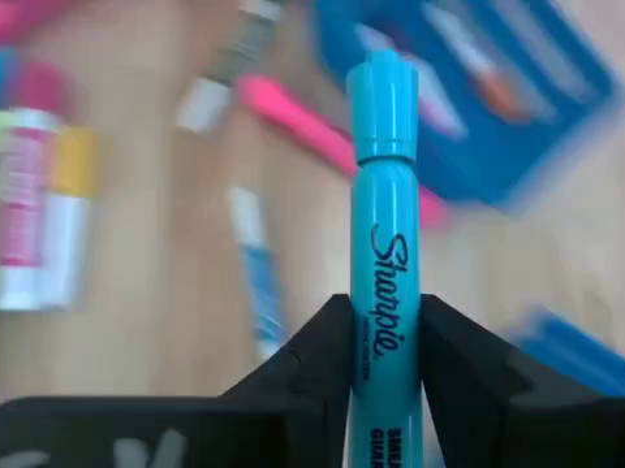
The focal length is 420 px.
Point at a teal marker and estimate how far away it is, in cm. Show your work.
Pixel: (380, 207)
Endpoints: (350, 259), (418, 259)
Span in the image = 418 - 350 = 68 px
Actual span: about 1.5 cm
Depth = focal length * actual span / span in the image = 420 * 1.5 / 68 = 9.3 cm
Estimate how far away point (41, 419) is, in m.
0.036
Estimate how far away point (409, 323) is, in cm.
9.0
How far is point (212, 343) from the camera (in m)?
0.205
